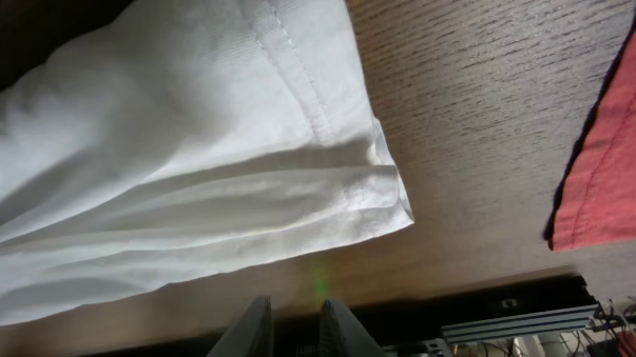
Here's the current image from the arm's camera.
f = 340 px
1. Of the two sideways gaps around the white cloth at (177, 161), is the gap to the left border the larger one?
no
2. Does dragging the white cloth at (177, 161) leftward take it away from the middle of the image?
yes
